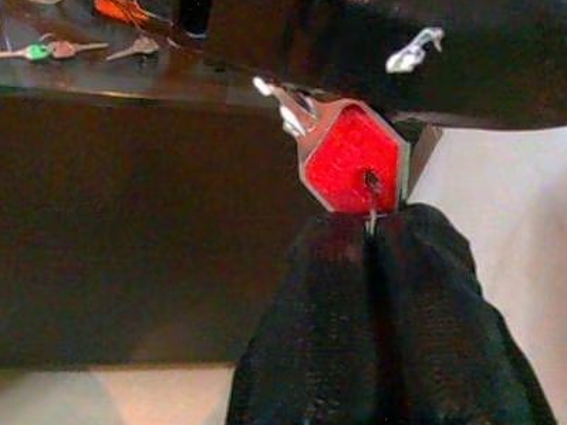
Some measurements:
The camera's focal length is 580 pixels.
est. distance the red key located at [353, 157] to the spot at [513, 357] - 48 mm
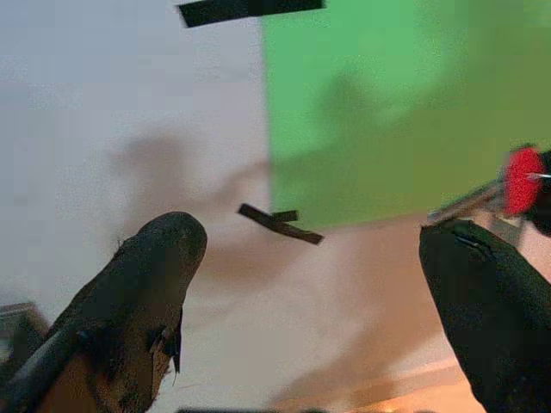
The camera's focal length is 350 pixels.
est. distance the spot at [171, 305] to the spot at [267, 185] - 316 mm
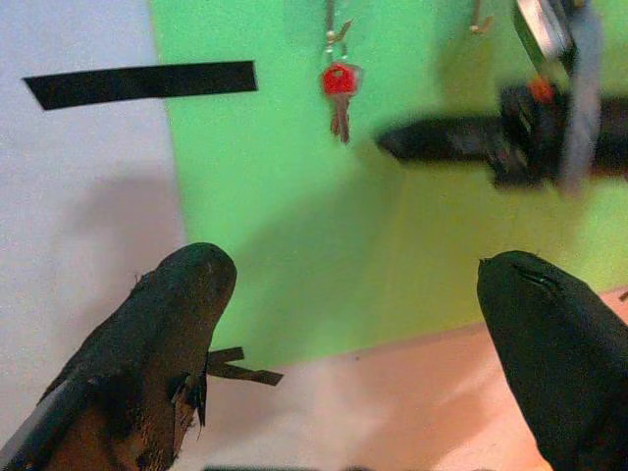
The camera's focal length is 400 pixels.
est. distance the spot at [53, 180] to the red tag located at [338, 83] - 171 mm
